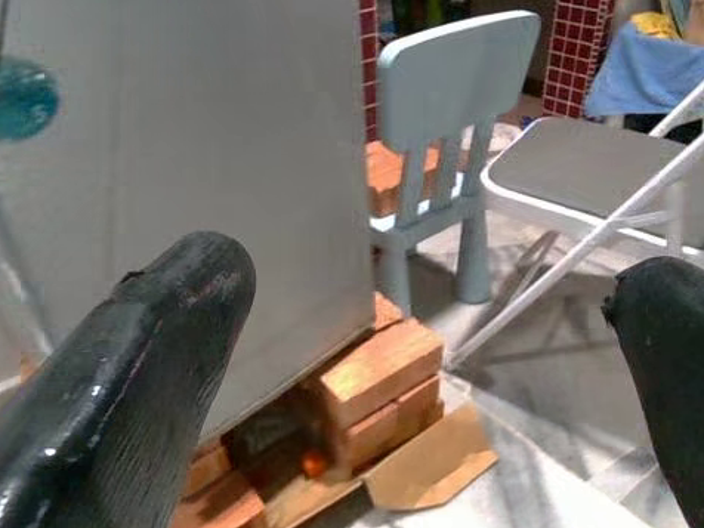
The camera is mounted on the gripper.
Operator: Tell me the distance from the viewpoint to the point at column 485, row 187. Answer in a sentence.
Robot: The point at column 485, row 187 is at a depth of 90.9 centimeters.
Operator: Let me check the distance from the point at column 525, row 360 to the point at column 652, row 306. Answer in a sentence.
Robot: As the crow flies, the point at column 525, row 360 to the point at column 652, row 306 is 108.3 centimeters.
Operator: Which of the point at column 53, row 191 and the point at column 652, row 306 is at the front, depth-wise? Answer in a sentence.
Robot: Between the point at column 53, row 191 and the point at column 652, row 306, the one that comes first in depth is the point at column 652, row 306.
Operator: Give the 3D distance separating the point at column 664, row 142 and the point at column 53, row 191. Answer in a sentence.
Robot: The point at column 664, row 142 and the point at column 53, row 191 are 95.1 centimeters apart.
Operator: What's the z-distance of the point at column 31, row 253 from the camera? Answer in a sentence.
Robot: The point at column 31, row 253 appears at a camera distance of 53.6 centimeters.
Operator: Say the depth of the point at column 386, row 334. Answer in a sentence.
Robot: The point at column 386, row 334 has a depth from the camera of 94.3 centimeters.
